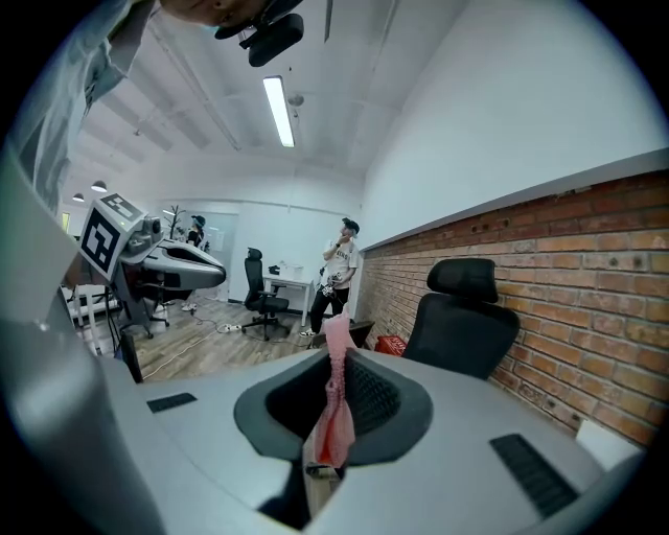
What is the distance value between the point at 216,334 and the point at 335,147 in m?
3.80

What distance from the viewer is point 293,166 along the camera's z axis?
10.285 feet

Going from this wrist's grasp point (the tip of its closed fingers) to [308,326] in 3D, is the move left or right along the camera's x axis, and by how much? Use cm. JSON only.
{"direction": "left", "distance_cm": 49.6}

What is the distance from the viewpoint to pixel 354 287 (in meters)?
3.23

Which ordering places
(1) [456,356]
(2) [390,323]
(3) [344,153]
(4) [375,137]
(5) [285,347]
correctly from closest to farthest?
(1) [456,356]
(2) [390,323]
(5) [285,347]
(4) [375,137]
(3) [344,153]

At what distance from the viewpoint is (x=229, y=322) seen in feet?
7.28

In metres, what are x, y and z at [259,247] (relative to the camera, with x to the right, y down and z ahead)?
(-1.658, -0.447, 3.170)

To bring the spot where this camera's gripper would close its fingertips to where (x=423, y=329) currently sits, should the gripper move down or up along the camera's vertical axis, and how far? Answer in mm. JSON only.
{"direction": "down", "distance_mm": 285}

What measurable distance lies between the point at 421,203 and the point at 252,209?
335.8 cm

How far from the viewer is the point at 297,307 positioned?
3.16m

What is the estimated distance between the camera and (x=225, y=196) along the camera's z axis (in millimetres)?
3047

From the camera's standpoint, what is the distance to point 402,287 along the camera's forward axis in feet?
4.75

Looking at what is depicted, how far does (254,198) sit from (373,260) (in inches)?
113.57

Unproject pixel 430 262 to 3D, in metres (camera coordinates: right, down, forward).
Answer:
(0.702, -0.039, 1.094)

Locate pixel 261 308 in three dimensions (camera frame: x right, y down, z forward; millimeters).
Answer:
(-1013, 549, 1972)

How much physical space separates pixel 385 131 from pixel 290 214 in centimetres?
238.0

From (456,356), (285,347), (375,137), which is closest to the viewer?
(456,356)

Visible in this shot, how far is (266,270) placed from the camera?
3174 mm

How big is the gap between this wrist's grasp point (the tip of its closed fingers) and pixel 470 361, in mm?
757

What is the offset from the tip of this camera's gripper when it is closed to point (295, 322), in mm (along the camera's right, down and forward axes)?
(-769, 956, 2682)

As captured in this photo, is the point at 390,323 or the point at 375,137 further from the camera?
the point at 375,137

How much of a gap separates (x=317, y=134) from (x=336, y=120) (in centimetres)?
50.8

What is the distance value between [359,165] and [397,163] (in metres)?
1.85

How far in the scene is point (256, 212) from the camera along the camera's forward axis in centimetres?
314.4

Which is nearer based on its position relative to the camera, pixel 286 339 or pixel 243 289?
pixel 286 339

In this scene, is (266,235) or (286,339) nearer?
(286,339)

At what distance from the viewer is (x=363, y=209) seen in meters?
3.06
